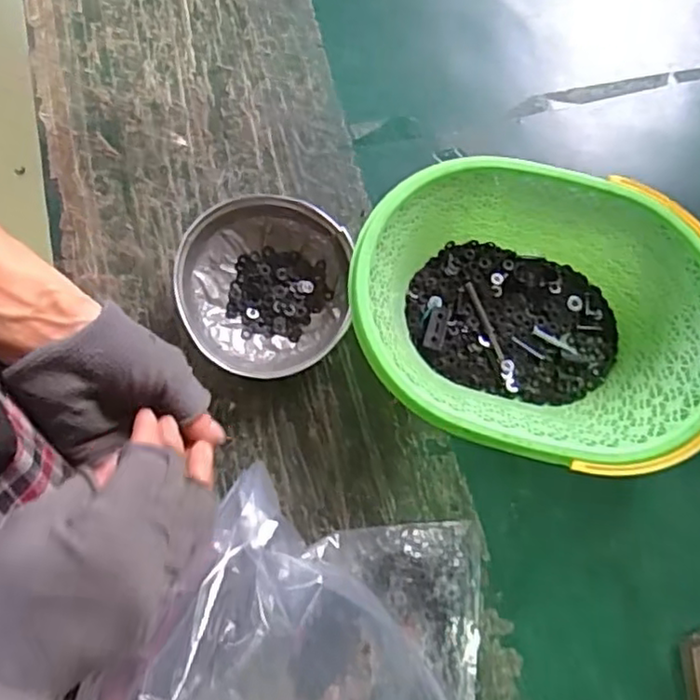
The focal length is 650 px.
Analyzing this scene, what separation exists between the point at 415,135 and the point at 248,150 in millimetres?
151

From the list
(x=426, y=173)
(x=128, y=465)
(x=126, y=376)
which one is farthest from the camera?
(x=426, y=173)

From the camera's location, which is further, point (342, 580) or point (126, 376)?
point (342, 580)

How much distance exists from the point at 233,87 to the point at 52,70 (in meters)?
0.169

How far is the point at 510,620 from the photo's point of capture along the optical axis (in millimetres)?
507

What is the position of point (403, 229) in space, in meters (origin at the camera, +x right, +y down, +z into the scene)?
(0.040, -0.093, 0.488)

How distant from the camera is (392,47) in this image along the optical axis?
0.590 metres

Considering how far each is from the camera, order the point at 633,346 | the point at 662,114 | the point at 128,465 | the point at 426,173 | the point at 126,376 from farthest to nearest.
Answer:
the point at 662,114 > the point at 633,346 > the point at 426,173 > the point at 126,376 > the point at 128,465

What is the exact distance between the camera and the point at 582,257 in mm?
533

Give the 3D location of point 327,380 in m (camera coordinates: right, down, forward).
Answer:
(-0.020, 0.021, 0.530)

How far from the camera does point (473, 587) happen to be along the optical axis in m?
0.505

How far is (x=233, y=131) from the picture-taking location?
558 mm

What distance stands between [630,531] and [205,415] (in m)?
0.335

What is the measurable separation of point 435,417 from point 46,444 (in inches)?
9.46

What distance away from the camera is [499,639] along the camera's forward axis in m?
0.504

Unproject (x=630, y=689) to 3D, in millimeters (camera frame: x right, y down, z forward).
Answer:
(193, 231, 506)

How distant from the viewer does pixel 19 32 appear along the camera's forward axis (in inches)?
57.46

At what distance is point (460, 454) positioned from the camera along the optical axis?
52.6 cm

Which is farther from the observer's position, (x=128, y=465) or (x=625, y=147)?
(x=625, y=147)

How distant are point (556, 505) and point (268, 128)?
1.279 ft

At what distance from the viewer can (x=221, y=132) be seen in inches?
21.96

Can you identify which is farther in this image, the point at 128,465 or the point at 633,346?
the point at 633,346

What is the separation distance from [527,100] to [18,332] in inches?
18.47
